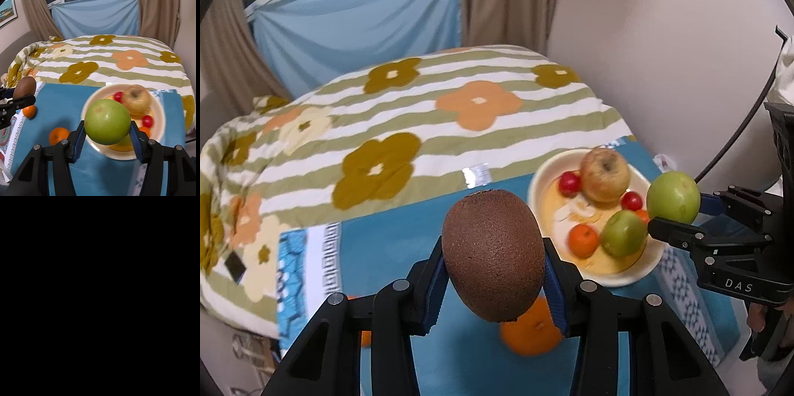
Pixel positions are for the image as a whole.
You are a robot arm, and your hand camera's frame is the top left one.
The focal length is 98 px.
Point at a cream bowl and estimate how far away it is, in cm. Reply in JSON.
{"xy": [159, 110], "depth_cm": 21.9}
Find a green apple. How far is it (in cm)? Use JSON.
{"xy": [107, 121], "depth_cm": 8.6}
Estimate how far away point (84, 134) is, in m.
0.10
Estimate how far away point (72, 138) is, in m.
0.08
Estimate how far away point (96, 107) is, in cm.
9.6
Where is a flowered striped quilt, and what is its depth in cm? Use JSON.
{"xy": [107, 66], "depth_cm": 66.0}
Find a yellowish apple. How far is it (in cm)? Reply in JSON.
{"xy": [135, 99], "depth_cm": 20.4}
